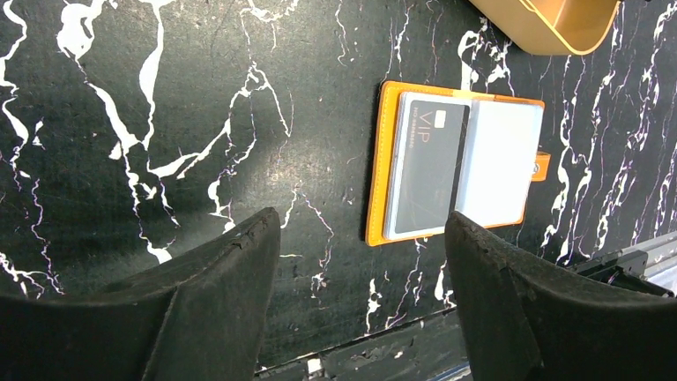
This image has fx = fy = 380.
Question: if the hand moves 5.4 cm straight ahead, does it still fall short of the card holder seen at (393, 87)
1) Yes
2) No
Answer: 1) Yes

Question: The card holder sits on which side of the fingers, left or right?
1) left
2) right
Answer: 2) right

